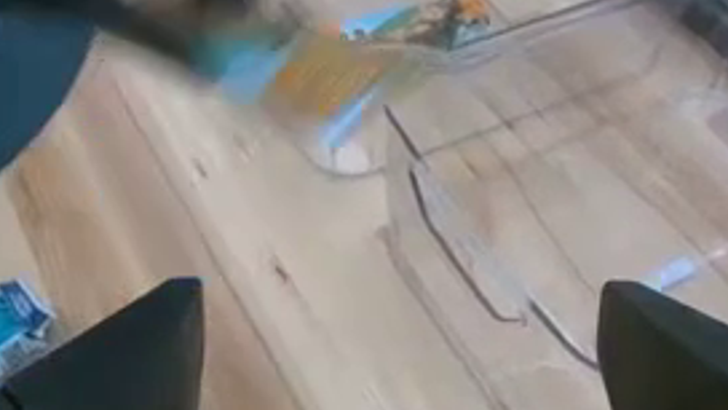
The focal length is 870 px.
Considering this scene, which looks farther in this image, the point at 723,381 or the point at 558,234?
the point at 558,234

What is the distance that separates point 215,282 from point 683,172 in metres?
0.256

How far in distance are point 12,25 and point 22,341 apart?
22.0 cm

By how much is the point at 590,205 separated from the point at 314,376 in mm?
173

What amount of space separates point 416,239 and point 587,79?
0.515 feet

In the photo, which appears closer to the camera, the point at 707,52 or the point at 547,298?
the point at 547,298

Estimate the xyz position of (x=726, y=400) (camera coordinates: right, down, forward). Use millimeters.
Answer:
(33, 18, 81)

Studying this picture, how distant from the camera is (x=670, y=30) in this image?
0.542 m

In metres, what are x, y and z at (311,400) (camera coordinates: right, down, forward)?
(-0.023, 0.086, 0.388)

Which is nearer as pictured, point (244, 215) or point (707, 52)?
point (244, 215)

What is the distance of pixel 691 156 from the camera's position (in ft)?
1.584

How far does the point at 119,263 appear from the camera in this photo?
42.1 centimetres

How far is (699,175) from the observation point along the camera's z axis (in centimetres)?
47.5

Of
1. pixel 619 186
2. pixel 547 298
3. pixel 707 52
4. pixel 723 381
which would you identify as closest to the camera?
pixel 723 381

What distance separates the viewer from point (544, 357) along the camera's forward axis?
40.6 cm

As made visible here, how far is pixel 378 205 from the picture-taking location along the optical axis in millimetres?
452

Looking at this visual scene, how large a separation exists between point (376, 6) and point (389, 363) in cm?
24.0

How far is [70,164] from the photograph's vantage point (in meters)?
0.454

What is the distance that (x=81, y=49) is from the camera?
0.500m

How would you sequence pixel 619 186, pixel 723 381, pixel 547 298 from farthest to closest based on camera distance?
pixel 619 186 → pixel 547 298 → pixel 723 381

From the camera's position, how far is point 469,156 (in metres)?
0.474

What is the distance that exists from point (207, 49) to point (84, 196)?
192mm

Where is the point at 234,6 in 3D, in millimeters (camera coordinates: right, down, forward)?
(-43, -65, 283)
